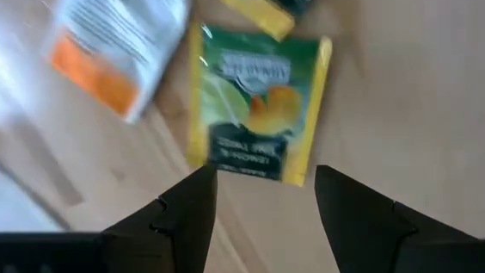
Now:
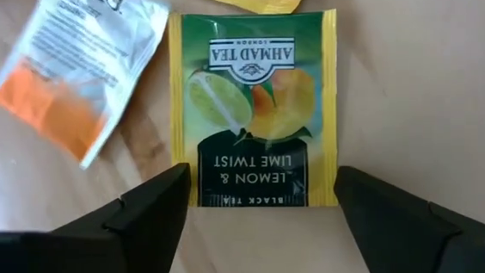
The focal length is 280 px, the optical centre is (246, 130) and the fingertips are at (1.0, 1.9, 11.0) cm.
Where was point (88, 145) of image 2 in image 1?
[129, 107]
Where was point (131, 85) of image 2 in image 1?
[157, 66]
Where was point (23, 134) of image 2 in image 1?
[78, 92]
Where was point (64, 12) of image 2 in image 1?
out of view
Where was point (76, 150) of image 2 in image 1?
[120, 109]
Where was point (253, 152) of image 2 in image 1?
[246, 140]
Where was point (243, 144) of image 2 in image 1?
[239, 133]
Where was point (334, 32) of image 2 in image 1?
[326, 62]
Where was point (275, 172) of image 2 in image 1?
[261, 156]
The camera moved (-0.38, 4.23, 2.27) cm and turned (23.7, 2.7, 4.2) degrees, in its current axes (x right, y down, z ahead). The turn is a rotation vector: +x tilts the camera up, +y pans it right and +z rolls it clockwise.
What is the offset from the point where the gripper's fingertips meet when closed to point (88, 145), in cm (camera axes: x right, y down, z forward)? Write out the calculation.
Same point in image 1: (129, 107)
Lens distortion: small
With the camera's turn undone = (129, 107) rotated by (-23.7, -2.7, -4.2) degrees = (108, 237)
Disparity in y = 237 - 145 = 92 px
Pixels from centre = 237 - 130 = 107 px
Depth = (focal length · move down - pixels from centre · move ahead) / disparity = (280 · 4.23 - 107 · 2.27) / 92 = (1184.4 - 242.89) / 92 = 941.51 / 92 = 10.2 cm
Right of the camera = (x - centre x) · depth / focal length = (88 - 246) · 10.2 / 280 = -5.8 cm
Down from the camera = (y - centre y) · depth / focal length = (145 - 130) · 10.2 / 280 = 0.5 cm
Offset = (right, down, depth) - fingertips = (-5.8, 0.5, 10.2) - (1.0, 1.9, 11.0) = (-6.8, -1.4, -0.8) cm
Between the fingers? no
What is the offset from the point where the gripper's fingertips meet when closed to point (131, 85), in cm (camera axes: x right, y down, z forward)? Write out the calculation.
Same point in image 1: (157, 66)
Lens distortion: small
With the camera's turn undone = (157, 66) rotated by (-23.7, -2.7, -4.2) degrees = (142, 191)
Disparity in y = 191 - 85 = 106 px
Pixels from centre = 191 - 130 = 61 px
Depth = (focal length · move down - pixels from centre · move ahead) / disparity = (280 · 4.23 - 61 · 2.27) / 106 = (1184.4 - 138.47) / 106 = 1045.93 / 106 = 9.9 cm
Right of the camera = (x - centre x) · depth / focal length = (131 - 246) · 9.9 / 280 = -4.1 cm
Down from the camera = (y - centre y) · depth / focal length = (85 - 130) · 9.9 / 280 = -1.6 cm
Offset = (right, down, depth) - fingertips = (-4.1, -1.6, 9.9) - (1.0, 1.9, 11.0) = (-5.1, -3.5, -1.1) cm
Between the fingers? no
